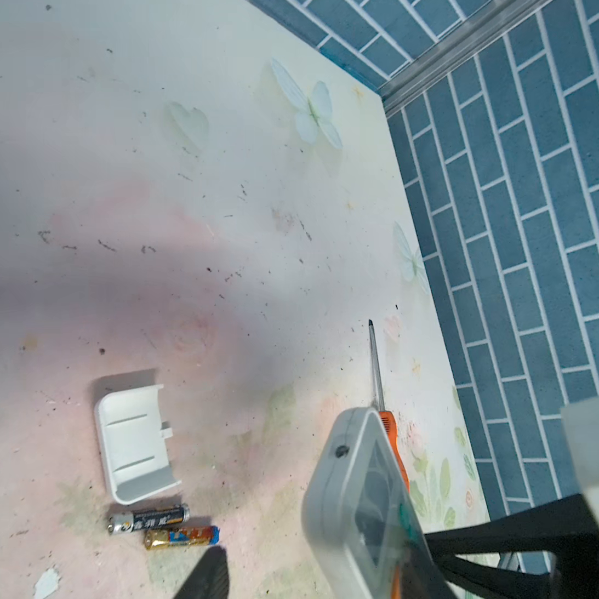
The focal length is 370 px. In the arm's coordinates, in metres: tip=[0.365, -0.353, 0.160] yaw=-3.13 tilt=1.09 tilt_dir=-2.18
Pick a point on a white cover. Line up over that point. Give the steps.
White cover: at (134, 442)
Where the gripper would land: (87, 526)
Error right in the picture ≈ 0.016 m
Error up in the picture ≈ 0.040 m
Picture right, in the arm's axes = (cos(yaw), sin(yaw)) = (cos(-3.13), sin(-3.13)) = (-1.000, -0.012)
Picture up, in the arm's axes = (-sin(yaw), cos(yaw)) = (0.012, -1.000)
Move = error right × picture right + error up × picture up = 0.016 × (-1.000, -0.012) + 0.040 × (0.012, -1.000) = (-0.016, -0.040) m
New position = tip + move = (0.365, -0.353) + (-0.016, -0.040) = (0.349, -0.393) m
Distance to move = √((-0.016)² + (-0.040)²) = 0.043 m
Lined up before the move (within 0.02 m)? 0.043 ≥ 0.02, so no
